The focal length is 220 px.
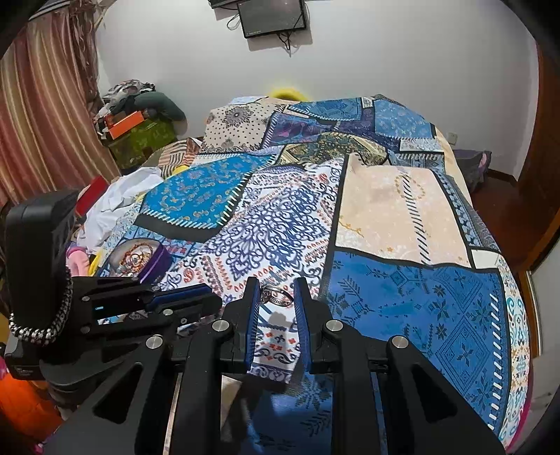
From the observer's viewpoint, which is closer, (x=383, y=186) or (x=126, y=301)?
(x=126, y=301)

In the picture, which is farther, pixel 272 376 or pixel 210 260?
pixel 210 260

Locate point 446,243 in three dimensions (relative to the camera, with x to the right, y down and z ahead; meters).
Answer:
(0.200, 0.013, 0.190)

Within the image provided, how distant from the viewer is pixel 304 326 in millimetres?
82

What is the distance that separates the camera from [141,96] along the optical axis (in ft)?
3.87

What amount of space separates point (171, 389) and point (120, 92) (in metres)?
1.98

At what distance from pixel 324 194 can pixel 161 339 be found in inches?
9.12

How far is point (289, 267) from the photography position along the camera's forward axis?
0.627 feet

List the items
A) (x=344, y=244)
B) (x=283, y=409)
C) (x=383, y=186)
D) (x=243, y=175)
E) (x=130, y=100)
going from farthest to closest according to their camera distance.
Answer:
(x=130, y=100) → (x=243, y=175) → (x=383, y=186) → (x=344, y=244) → (x=283, y=409)

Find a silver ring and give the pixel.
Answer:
(277, 296)

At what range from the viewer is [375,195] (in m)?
0.26

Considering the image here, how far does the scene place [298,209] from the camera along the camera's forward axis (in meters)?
0.24

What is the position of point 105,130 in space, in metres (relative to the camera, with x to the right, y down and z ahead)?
(-1.350, -0.816, 1.210)

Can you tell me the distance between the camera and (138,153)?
1.35 m

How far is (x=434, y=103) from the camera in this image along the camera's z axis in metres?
0.96

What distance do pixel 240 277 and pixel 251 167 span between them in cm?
30.6

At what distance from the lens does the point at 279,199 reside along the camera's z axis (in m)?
0.25

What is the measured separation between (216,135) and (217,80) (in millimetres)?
1048
